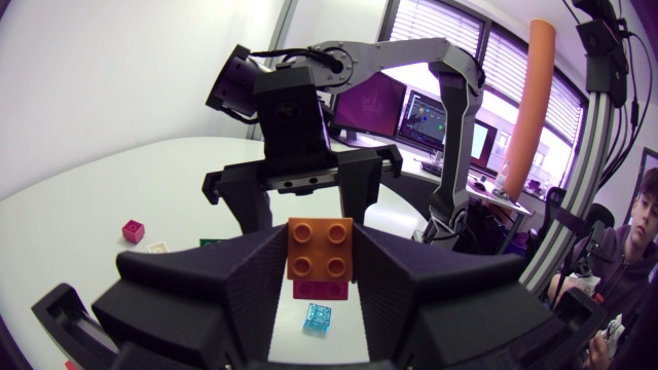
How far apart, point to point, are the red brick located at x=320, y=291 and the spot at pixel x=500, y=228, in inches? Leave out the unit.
68.5
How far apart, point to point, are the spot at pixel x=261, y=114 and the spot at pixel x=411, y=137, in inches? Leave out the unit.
66.6
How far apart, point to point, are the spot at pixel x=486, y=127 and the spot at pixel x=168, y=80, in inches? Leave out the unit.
80.1
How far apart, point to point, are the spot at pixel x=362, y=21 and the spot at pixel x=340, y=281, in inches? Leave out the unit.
90.1
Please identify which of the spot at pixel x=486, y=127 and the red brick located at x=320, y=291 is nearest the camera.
red brick located at x=320, y=291
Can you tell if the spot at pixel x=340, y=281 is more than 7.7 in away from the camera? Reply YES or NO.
NO.
